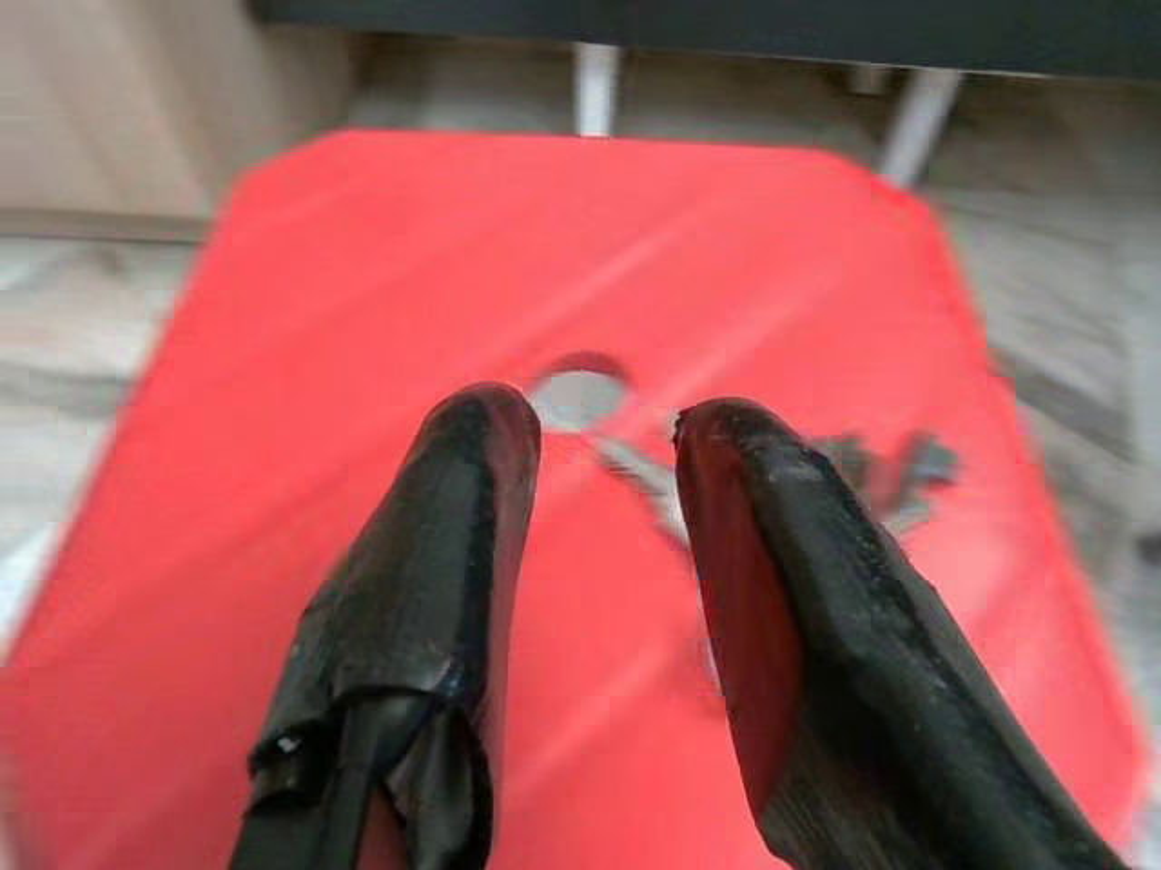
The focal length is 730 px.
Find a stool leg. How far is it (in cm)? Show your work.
Location: (929, 95)
Endpoints: (895, 114), (939, 132)
Apparent span = √((939 - 895)² + (132 - 114)²) = 48 px
Real span ≈ 5.7 cm
Depth = focal length · real span / apparent span = 730 · 5.7 / 48 = 86.7 cm
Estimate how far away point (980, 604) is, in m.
0.168
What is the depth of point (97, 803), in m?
0.141
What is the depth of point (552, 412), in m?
0.196
